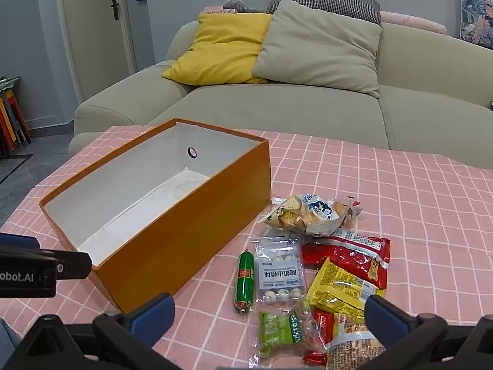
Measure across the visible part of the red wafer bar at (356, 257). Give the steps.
Real size ~ 12.3 cm
Opposite edges: (303, 245), (388, 265)
Size in the image = sqrt((388 - 303)**2 + (265 - 245)**2) = 87 px
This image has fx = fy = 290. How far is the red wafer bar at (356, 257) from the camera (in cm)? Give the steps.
Distance = focal length * real size / size in the image = 290 * 12.3 / 87 = 41.0 cm
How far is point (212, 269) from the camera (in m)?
0.393
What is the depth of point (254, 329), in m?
0.328
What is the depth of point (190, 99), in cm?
92.1
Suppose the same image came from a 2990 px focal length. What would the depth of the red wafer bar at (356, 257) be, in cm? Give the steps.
Distance = focal length * real size / size in the image = 2990 * 12.3 / 87 = 422.7 cm
